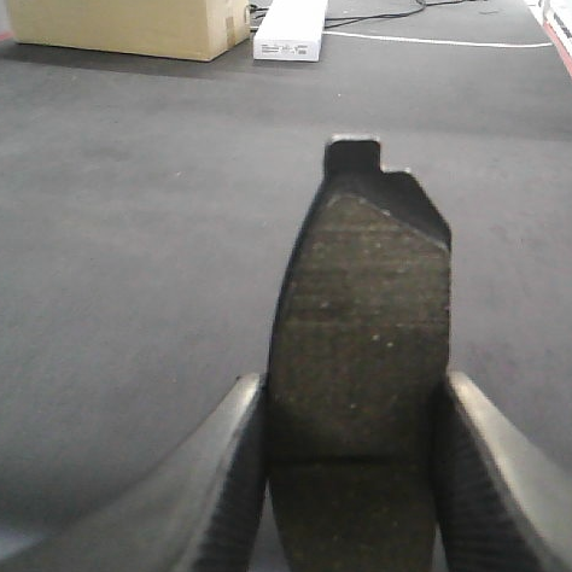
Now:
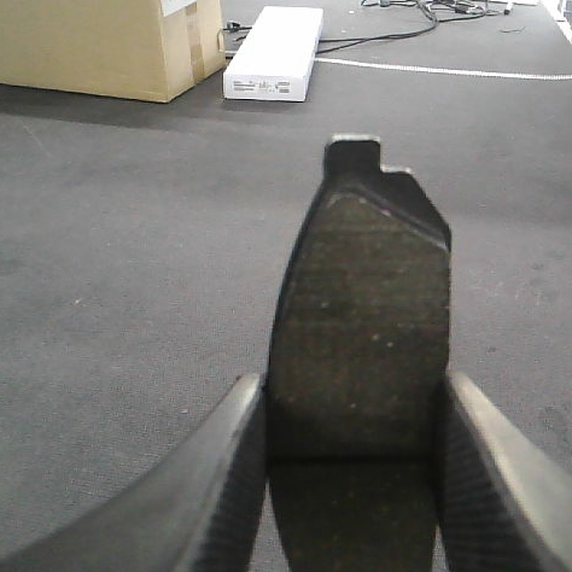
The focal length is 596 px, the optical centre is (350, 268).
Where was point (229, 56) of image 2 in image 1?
[253, 29]
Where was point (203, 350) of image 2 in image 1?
[266, 198]
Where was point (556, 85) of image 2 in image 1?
[523, 51]
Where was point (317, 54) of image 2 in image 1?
[325, 29]
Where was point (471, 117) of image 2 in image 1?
[452, 72]
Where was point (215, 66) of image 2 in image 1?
[243, 36]
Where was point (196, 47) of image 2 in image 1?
[229, 19]
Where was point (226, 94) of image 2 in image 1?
[255, 56]
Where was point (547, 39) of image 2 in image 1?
[519, 18]
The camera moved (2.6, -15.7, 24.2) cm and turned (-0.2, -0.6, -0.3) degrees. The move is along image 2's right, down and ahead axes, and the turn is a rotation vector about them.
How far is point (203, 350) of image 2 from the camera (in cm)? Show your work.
In image 1: (266, 198)
Lens distortion: small
Corrected for the turn = (266, 198) rotated by (0.2, 0.6, 0.3) degrees = (273, 196)
Parallax in y = 196 − 350 = -154 px
Pixels from centre = 196 − 268 = -72 px
Depth = (focal length × move down − pixels from centre × move ahead) / parallax = (596 × (-15.7) − (-72) × 24.2) / (-154) = (-9357.2 − (-1742.4)) / (-154) = -7614.8 / (-154) = 49.4 cm
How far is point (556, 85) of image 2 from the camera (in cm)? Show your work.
In image 1: (523, 51)
Lens distortion: small
Corrected for the turn = (523, 51) rotated by (0.2, 0.6, 0.3) degrees = (531, 49)
Parallax in y = 49 − 85 = -36 px
Pixels from centre = 49 − 268 = -219 px
Depth = (focal length × move down − pixels from centre × move ahead) / parallax = (596 × (-15.7) − (-219) × 24.2) / (-36) = (-9357.2 − (-5299.8)) / (-36) = -4057.4 / (-36) = 112.7 cm
